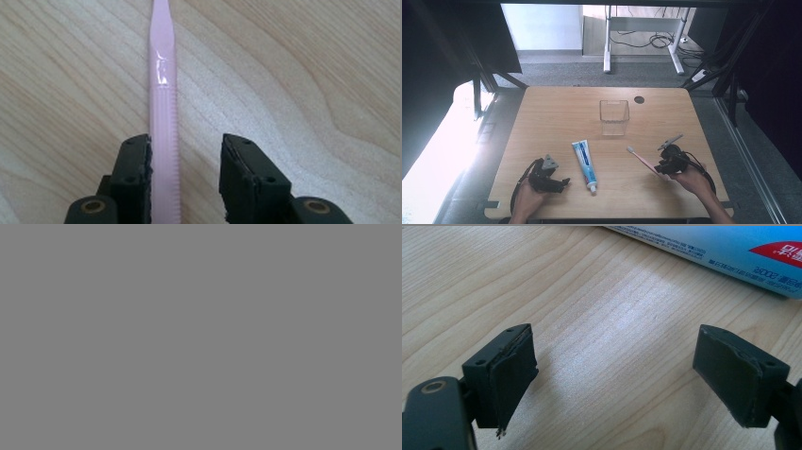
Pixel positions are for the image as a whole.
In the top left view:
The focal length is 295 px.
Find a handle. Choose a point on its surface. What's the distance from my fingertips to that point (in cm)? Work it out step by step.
Where the fingertips would meet: pixel (183, 158), depth: about 11.2 cm
Handle: pixel (164, 113), depth: about 13.4 cm
Forward = object depth - fingertip depth = 13.4 - 11.2 = 2.2 cm
Right of the fingertips: about -0.7 cm
Down from the fingertips: about -1.9 cm
Straight-line distance = sqrt(forward^2 + right^2 + down^2) = sqrt(2.2^2 + (-0.7)^2 + (-1.9)^2) = 3.0 cm
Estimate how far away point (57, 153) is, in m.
0.14
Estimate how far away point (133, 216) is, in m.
0.07
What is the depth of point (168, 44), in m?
0.14
